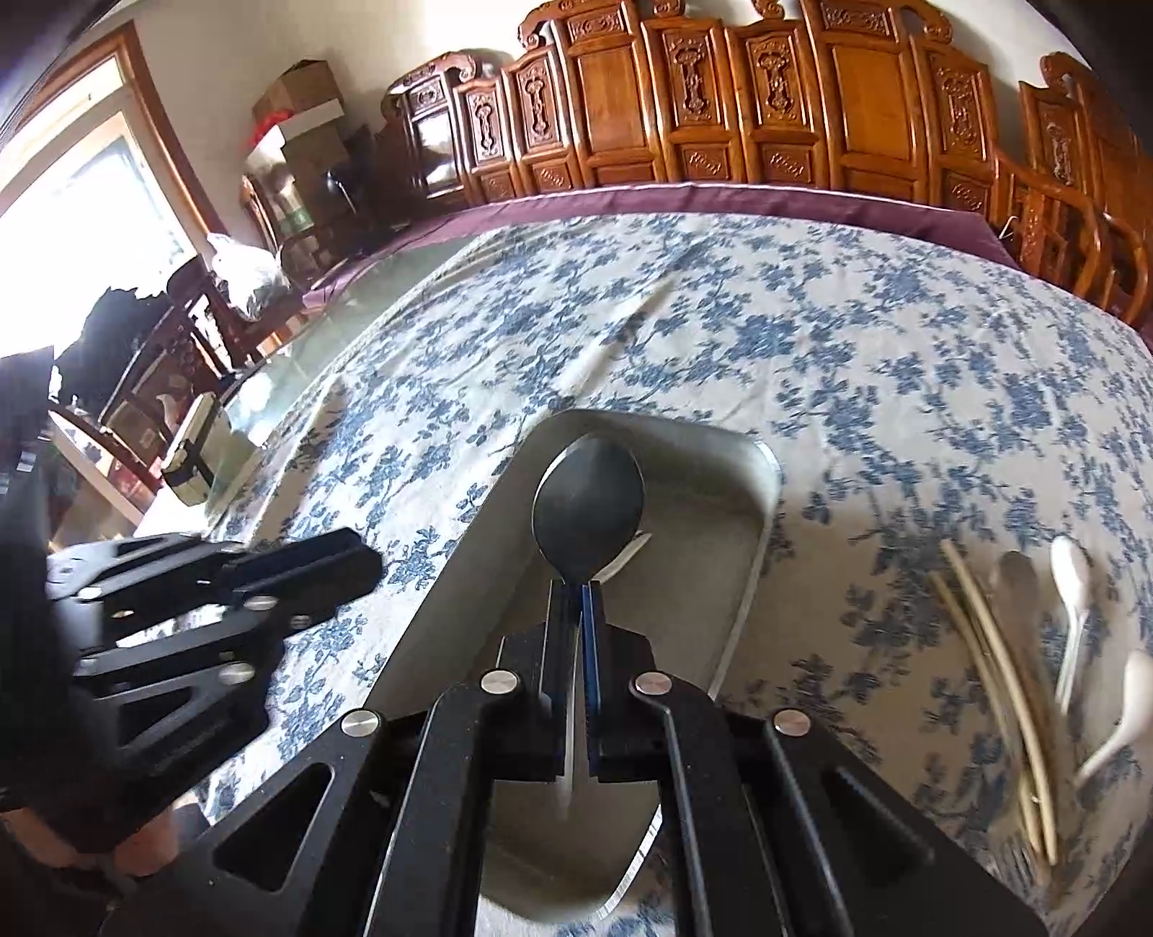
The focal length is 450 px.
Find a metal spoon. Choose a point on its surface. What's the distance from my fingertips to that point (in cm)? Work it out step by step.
Where the fingertips would meet: pixel (578, 608), depth ≈ 12.9 cm
Metal spoon: pixel (588, 508), depth ≈ 13.1 cm
Ahead = object depth − fingertip depth = 13.1 − 12.9 = 0.2 cm
Right of the fingertips ≈ 0.3 cm
Down from the fingertips ≈ -3.0 cm
Distance = √(ahead² + right² + down²) = √(0.2² + 0.3² + (-3.0)²) = 3.0 cm
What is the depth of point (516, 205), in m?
1.16
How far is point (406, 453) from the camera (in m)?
0.33
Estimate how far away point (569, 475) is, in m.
0.13
